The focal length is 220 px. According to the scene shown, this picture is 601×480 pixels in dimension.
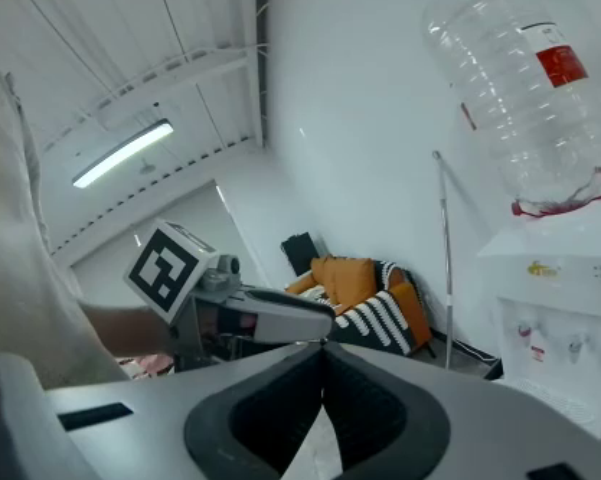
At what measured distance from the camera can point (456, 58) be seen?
0.267m

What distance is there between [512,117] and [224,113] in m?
3.094

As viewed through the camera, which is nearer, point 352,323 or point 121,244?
point 352,323

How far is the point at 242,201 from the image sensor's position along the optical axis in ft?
11.625

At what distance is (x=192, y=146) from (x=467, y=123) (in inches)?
134.74

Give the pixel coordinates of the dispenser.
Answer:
(564,299)

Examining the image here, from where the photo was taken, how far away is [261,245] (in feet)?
11.545

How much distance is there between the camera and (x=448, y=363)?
0.664 meters

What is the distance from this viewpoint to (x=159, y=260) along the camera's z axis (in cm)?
16.7

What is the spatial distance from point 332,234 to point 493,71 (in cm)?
223.7

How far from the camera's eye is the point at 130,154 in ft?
6.114

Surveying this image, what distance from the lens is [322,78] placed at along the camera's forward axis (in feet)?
3.698

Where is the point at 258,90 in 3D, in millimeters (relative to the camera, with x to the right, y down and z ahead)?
(-498, -1678, 2164)

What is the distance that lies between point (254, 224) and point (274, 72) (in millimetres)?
2257

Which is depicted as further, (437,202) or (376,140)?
(376,140)

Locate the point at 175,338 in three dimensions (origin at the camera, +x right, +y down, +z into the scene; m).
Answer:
(-0.107, 0.082, 0.166)

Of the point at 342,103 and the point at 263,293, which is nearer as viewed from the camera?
the point at 263,293

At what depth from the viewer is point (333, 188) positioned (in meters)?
1.778
